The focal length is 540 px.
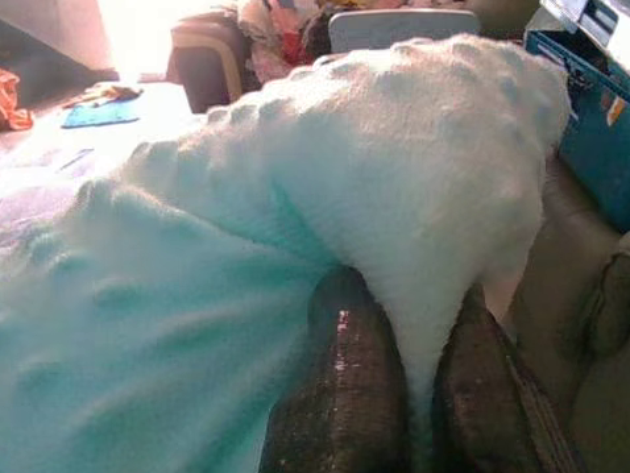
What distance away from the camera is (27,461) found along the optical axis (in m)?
0.08

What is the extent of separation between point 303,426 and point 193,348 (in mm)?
40

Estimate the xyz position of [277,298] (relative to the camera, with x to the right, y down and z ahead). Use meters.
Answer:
(-0.007, 0.012, 0.101)

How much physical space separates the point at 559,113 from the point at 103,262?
12.2 centimetres

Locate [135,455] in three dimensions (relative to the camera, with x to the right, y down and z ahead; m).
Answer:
(-0.027, 0.033, 0.082)

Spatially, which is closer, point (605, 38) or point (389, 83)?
point (389, 83)

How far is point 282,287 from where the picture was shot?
10.2cm

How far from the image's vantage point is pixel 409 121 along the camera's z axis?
0.09 m

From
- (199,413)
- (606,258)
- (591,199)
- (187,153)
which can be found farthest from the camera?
(591,199)

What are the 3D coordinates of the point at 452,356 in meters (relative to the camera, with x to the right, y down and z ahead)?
(0.017, 0.015, 0.065)

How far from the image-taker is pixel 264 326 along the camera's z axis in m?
0.10

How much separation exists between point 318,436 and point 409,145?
1.90 inches

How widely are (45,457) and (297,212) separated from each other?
0.06 metres

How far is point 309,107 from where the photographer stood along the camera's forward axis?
0.10 metres

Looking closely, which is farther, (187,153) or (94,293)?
(187,153)

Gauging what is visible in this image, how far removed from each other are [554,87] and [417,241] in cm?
10.0

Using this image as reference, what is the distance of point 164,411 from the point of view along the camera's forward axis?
8.7 cm

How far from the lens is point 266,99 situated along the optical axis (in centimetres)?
12.2

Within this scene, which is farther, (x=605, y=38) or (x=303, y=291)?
(x=605, y=38)

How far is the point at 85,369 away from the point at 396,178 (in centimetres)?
6.3

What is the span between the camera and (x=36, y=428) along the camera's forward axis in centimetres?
8.8

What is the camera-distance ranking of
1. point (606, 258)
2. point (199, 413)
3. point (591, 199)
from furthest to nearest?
1. point (591, 199)
2. point (606, 258)
3. point (199, 413)

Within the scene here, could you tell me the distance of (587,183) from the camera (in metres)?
0.90
